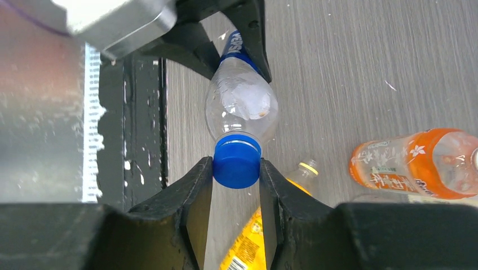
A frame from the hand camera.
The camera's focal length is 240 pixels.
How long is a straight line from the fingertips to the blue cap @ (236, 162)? 0.9 cm.
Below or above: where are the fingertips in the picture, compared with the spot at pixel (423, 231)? Above.
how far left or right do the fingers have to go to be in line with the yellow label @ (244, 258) Right: 0.9 cm.
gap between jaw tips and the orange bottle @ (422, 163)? 18.4 cm.
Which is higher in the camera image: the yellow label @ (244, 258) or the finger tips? The finger tips.
